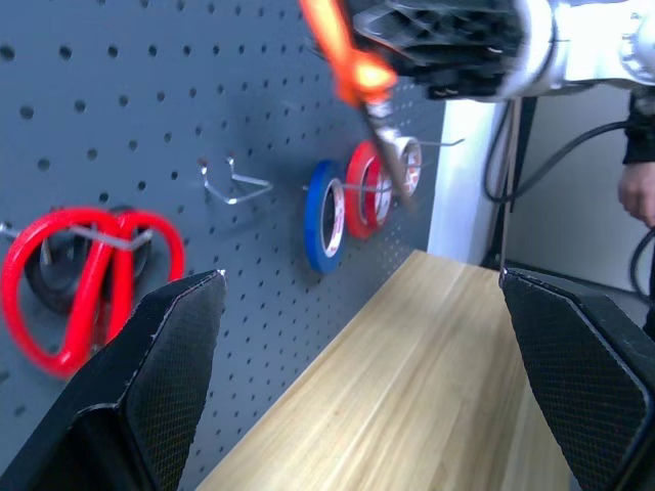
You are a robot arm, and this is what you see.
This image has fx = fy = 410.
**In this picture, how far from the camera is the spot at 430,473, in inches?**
It's 14.5 in away.

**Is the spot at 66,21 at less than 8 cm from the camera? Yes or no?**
No.

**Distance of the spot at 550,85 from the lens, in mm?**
Approximately 266 mm.

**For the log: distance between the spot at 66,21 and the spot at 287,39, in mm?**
About 164 mm apart.

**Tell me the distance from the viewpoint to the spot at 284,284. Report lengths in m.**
0.390 m.

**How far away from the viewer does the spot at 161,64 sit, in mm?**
Its depth is about 227 mm.

